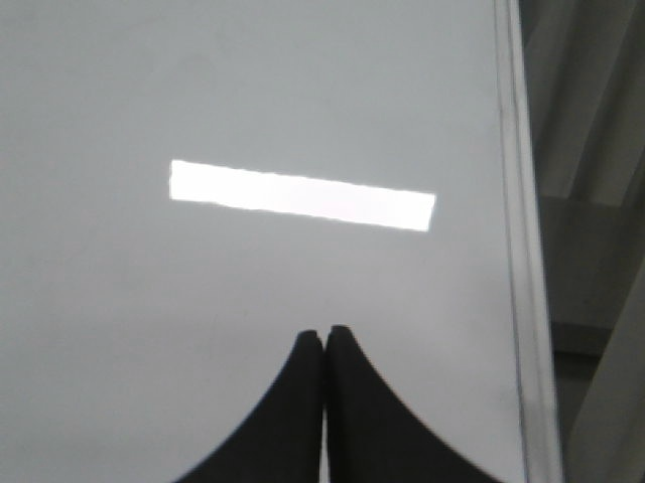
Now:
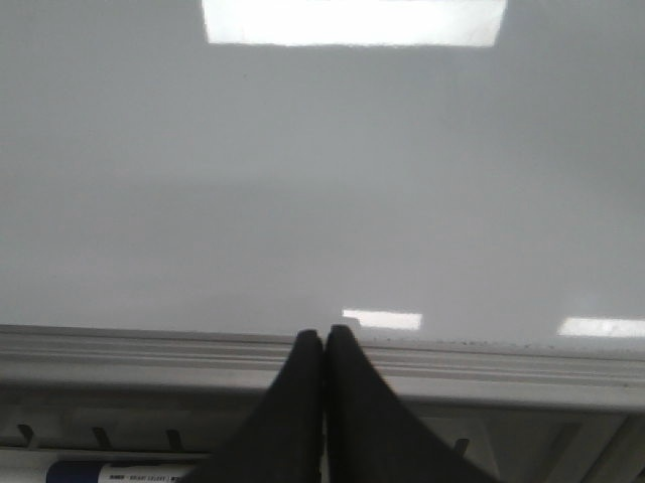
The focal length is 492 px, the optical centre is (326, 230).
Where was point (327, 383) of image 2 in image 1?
on the gripper
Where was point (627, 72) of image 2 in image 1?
[475, 391]
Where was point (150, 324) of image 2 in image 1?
out of view
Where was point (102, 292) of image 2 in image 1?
out of view
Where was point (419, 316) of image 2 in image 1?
out of view
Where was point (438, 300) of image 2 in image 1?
out of view
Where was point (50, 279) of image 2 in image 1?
out of view
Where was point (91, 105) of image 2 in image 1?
[84, 396]
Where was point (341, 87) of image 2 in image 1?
hidden
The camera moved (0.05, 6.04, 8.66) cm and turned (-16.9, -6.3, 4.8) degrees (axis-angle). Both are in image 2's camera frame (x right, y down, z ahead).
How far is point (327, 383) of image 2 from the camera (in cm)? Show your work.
Same point in image 1: it moves with the camera, so can't triangulate
Depth by eye ≈ 9.4 cm
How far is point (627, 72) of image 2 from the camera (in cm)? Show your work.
Same point in image 1: (475, 391)
Lens distortion: small
With the camera's turn undone = (475, 391) rotated by (16.9, 6.3, -4.8) degrees = (535, 229)
Disparity in y = 229 - 72 = 157 px
Pixels from centre = 229 - 230 = -1 px
Depth = (focal length * move down - pixels from centre * move ahead) / disparity = (492 * 6.04 - (-1) * 8.66) / 157 = (2971.68 - (-8.66)) / 157 = 2980.34 / 157 = 19.0 cm
